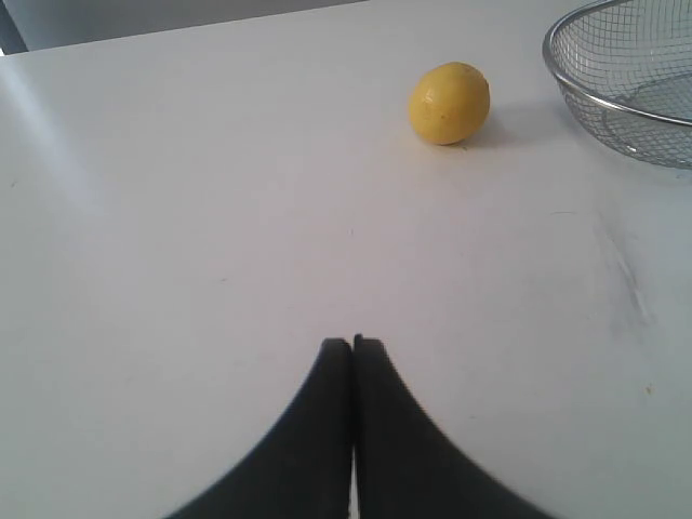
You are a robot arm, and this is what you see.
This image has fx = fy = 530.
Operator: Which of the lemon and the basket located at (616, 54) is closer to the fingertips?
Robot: The lemon
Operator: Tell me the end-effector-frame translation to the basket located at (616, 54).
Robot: 8.7 inches to the right, then 2.2 inches up, then 14.3 inches forward
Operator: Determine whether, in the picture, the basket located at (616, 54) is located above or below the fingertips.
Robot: Above
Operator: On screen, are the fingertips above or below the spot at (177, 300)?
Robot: Below
